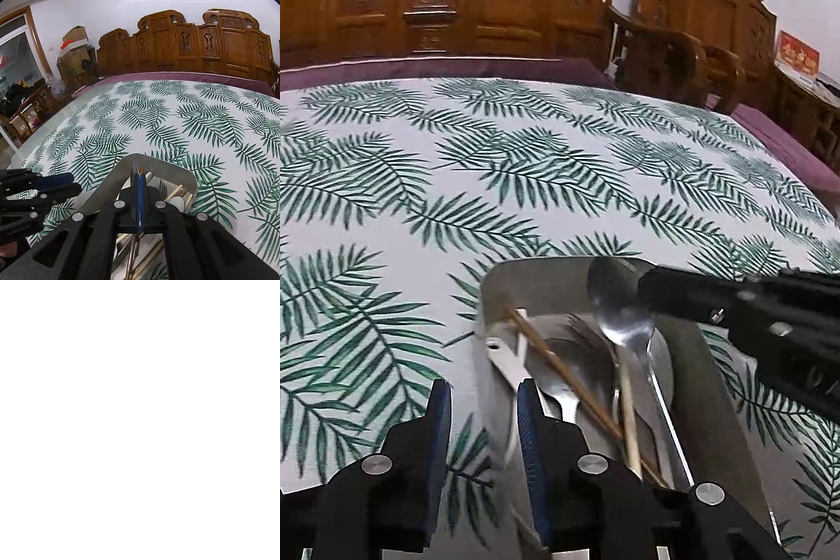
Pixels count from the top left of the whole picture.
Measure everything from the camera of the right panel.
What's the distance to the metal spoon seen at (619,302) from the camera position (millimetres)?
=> approx. 172 millimetres
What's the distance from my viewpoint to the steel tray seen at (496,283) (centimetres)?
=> approx. 21 centimetres
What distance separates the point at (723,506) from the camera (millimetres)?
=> approx. 68 millimetres
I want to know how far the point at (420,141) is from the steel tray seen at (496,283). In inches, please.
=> approx. 10 inches
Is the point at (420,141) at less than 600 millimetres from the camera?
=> yes
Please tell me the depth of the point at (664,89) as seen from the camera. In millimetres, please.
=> approx. 866 millimetres
